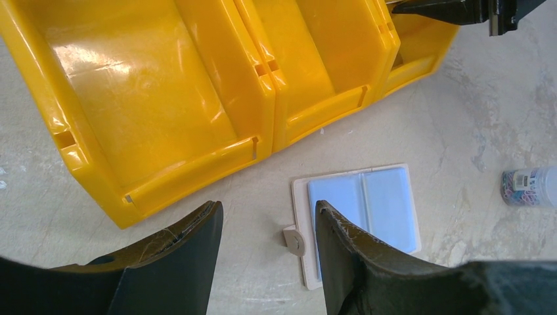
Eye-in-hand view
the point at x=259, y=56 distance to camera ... 18.1 centimeters.
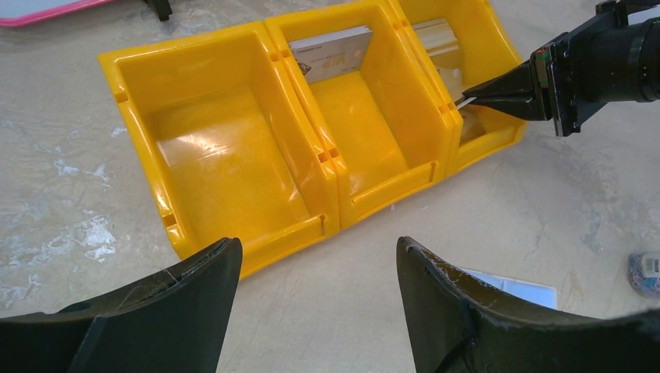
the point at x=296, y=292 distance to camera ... 29.6 centimeters.
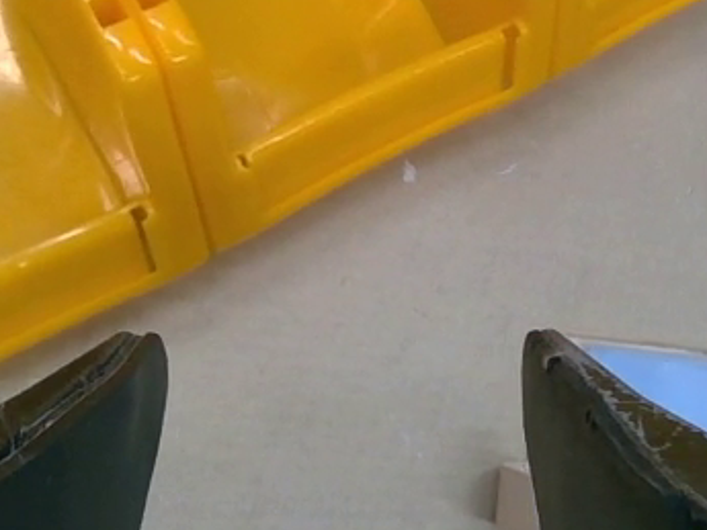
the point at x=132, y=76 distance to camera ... 19.1 centimeters.
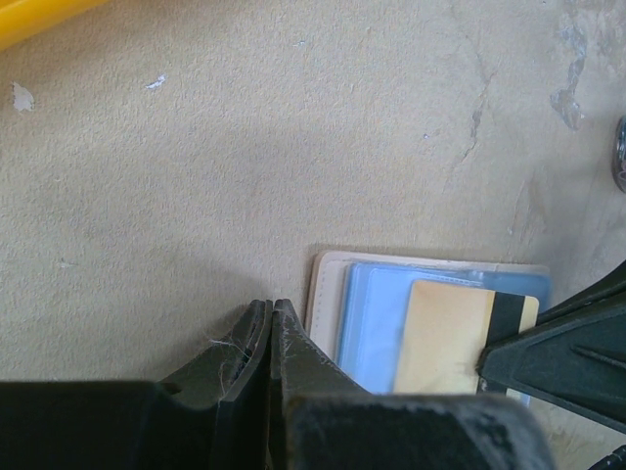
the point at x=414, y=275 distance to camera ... 18.0 centimeters.
